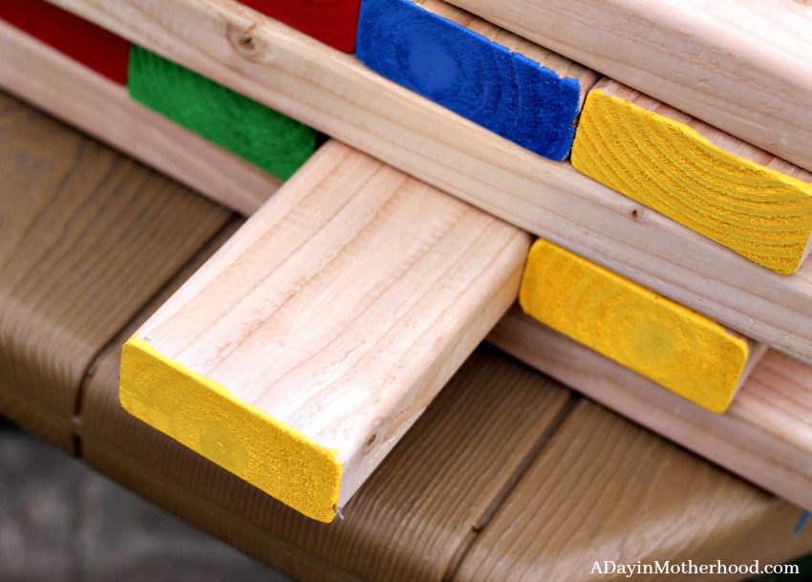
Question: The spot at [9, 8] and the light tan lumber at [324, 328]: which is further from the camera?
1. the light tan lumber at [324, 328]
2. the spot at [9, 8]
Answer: 2

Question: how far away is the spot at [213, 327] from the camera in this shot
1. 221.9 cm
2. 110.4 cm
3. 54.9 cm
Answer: 3

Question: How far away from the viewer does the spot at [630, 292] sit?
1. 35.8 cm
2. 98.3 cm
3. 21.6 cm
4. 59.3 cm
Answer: 4

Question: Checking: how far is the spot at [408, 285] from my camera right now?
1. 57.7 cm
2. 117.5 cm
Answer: 1

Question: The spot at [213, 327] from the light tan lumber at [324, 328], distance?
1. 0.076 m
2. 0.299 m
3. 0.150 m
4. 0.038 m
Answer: 4

